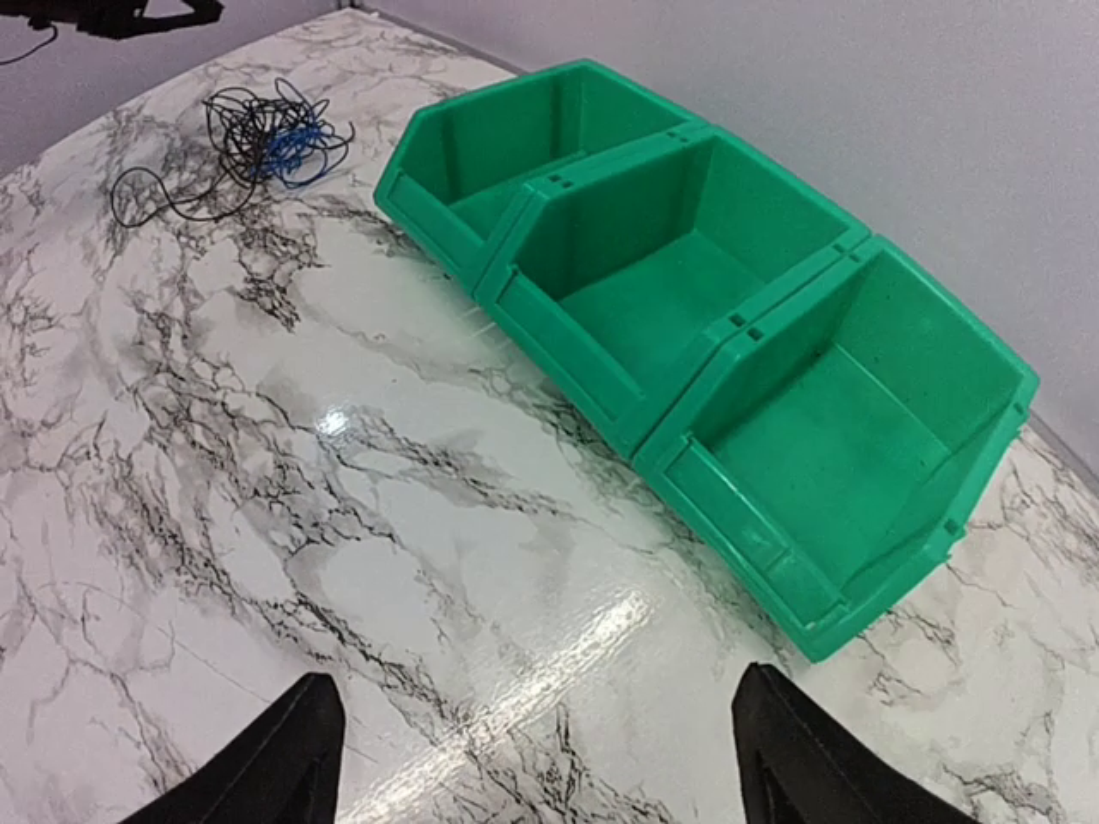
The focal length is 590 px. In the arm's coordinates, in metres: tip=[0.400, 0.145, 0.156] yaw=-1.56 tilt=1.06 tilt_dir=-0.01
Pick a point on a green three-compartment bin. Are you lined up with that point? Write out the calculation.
Green three-compartment bin: at (792, 381)
Spot straight below the gripper: (525, 743)
Error right in the picture: about 0.150 m
Error up in the picture: about 0.177 m
Picture right, in the arm's axes = (cos(yaw), sin(yaw)) = (cos(-1.56), sin(-1.56)) = (0.011, -1.000)
Picture up, in the arm's axes = (-sin(yaw), cos(yaw)) = (1.000, 0.011)
Move = error right * picture right + error up * picture up = 0.150 * (0.011, -1.000) + 0.177 * (1.000, 0.011) = (0.179, -0.148) m
Target = tip + move = (0.400, 0.145) + (0.179, -0.148) = (0.579, -0.003) m
Length of the move = sqrt(0.179^2 + (-0.148)^2) = 0.232 m
Lined up (within 0.02 m)? 0.232 >= 0.02, so no
